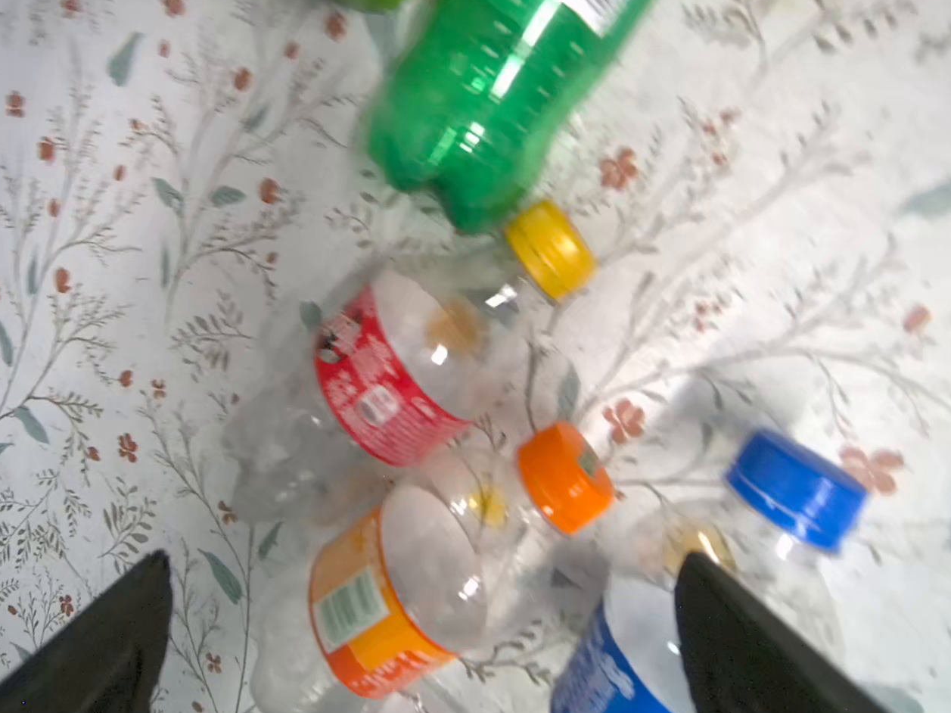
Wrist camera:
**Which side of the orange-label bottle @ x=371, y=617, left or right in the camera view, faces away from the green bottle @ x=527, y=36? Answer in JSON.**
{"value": "left"}

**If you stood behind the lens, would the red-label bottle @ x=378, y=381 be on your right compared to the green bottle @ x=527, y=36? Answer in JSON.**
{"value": "no"}

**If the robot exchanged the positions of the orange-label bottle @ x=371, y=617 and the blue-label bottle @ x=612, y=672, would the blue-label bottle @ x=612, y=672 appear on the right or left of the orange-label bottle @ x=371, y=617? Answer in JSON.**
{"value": "left"}

